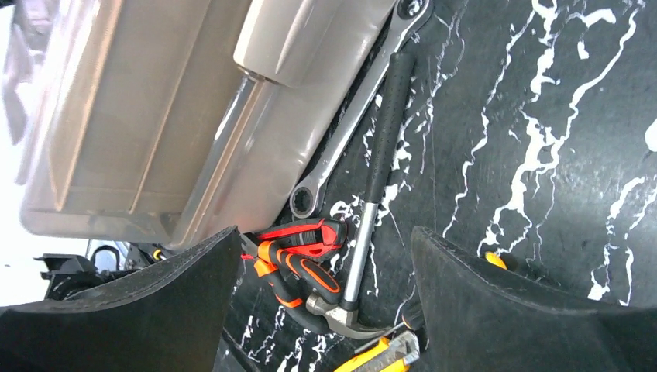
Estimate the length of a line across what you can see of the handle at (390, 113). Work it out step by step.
Actual span ≈ 12.9 cm
Opposite edges: (373, 202), (403, 52)
Apparent span = √((403 − 373)² + (202 − 52)²) = 153 px
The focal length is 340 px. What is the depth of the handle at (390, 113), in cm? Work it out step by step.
Depth = focal length × actual span / apparent span = 340 × 12.9 / 153 = 28.7 cm
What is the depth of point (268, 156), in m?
0.295
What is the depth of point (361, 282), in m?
0.298
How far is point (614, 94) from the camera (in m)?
0.198
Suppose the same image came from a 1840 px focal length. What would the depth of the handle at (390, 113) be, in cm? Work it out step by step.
Depth = focal length × actual span / apparent span = 1840 × 12.9 / 153 = 155.1 cm
